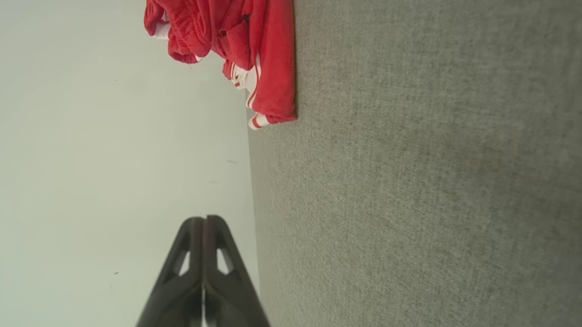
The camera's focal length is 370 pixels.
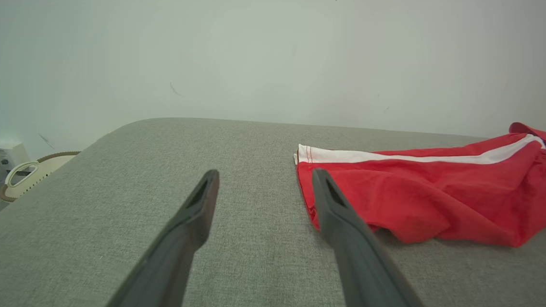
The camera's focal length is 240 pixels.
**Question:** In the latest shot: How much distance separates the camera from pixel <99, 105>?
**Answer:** 60.7 centimetres

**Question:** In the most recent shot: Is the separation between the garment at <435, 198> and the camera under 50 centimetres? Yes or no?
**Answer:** yes

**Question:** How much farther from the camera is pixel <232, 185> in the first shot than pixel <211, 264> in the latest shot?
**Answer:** 43.2 centimetres

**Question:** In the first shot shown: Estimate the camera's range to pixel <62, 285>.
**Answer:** 57.6 centimetres

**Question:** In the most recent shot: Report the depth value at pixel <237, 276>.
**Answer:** 18.2 centimetres

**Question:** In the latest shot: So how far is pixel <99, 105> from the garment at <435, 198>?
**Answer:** 75.4 centimetres

